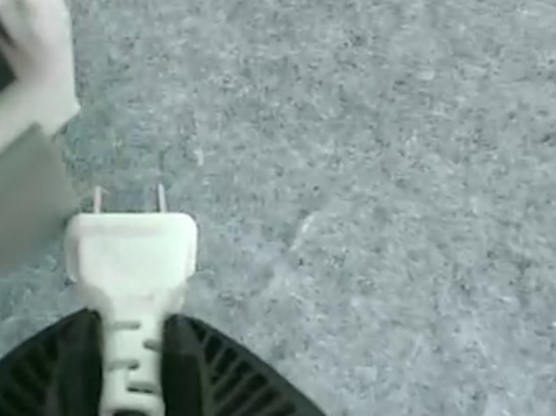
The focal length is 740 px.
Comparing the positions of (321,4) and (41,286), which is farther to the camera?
(321,4)

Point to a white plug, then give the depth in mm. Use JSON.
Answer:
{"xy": [130, 254], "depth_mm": 128}

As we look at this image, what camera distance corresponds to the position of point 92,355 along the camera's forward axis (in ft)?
0.388

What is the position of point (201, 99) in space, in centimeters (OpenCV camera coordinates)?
(-2.6, -3.7, 25.4)

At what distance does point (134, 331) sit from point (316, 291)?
120mm

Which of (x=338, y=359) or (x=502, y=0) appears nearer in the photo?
(x=338, y=359)

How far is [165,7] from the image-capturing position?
0.262 metres

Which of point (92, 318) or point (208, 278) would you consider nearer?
point (92, 318)

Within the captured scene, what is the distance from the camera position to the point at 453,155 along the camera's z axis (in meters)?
0.261

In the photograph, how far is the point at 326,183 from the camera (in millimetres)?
252

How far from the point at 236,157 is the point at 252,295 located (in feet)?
0.156

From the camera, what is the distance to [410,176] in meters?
0.257

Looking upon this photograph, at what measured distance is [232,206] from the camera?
0.243 m

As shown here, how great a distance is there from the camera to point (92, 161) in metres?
0.239

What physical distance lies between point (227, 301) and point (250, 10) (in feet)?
0.347

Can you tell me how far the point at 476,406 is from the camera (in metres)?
0.231

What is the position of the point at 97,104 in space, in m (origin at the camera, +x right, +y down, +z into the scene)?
(-0.060, -0.035, 0.246)

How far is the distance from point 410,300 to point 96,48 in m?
0.134
